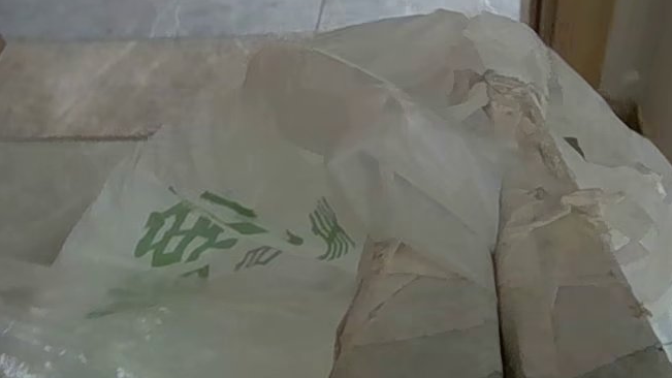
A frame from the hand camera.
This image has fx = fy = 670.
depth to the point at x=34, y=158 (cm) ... 116
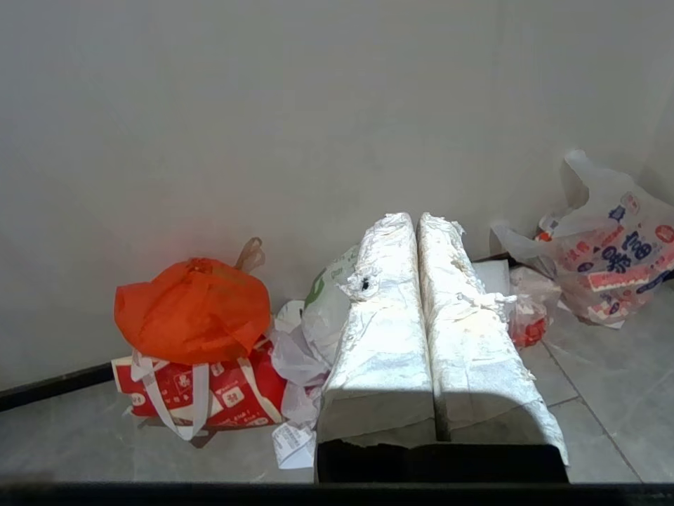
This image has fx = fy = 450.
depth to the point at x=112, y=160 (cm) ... 73
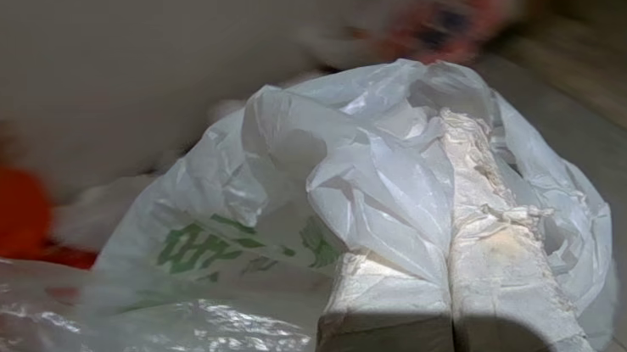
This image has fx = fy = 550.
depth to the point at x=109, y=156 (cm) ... 89
